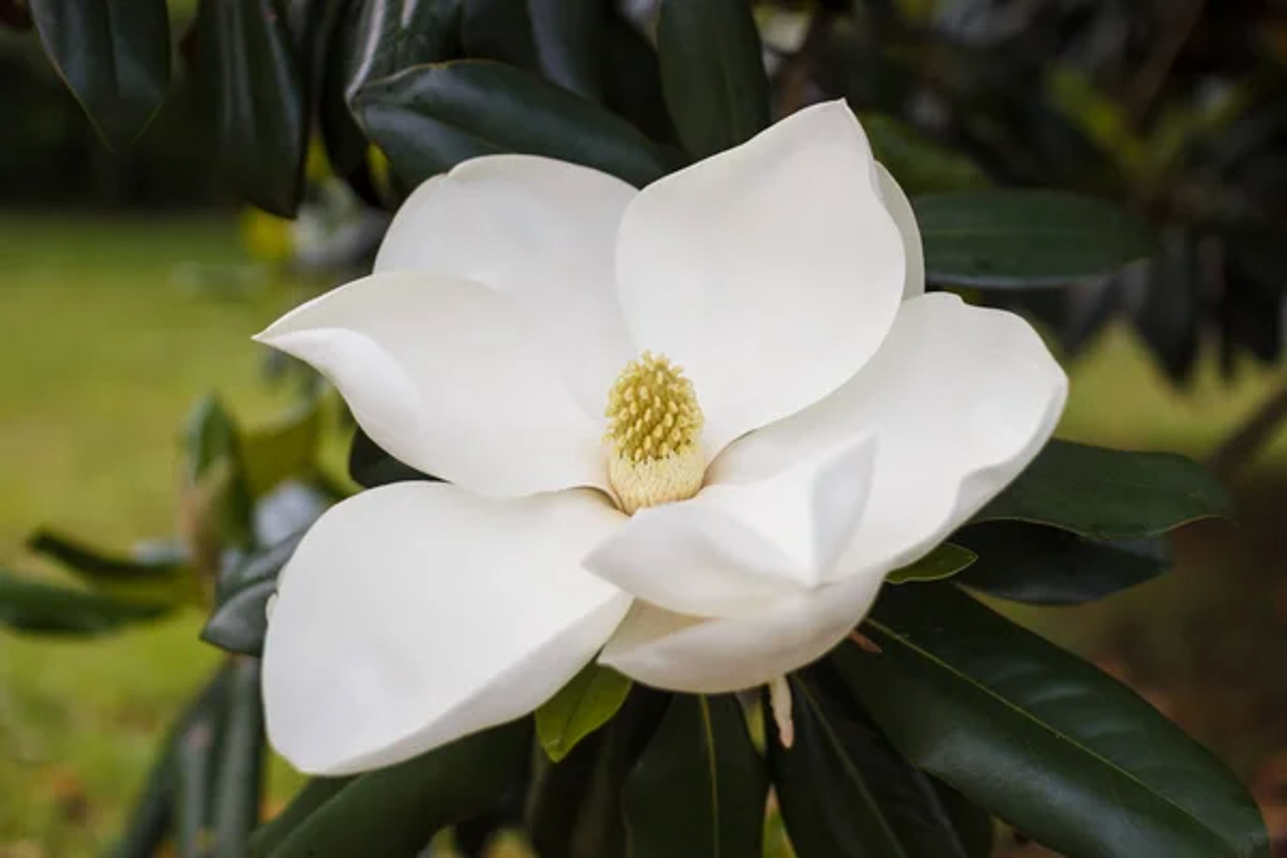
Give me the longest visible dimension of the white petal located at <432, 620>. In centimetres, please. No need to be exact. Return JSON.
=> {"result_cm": 10}
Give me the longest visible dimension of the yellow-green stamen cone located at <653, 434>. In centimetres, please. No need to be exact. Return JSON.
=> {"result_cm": 4}
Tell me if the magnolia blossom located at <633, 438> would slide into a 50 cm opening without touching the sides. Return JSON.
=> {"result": true}
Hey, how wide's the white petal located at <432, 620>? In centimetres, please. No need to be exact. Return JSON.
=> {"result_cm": 6}
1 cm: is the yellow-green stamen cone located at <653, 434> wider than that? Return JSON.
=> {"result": true}
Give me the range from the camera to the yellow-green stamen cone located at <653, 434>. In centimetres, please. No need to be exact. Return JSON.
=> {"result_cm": 53}
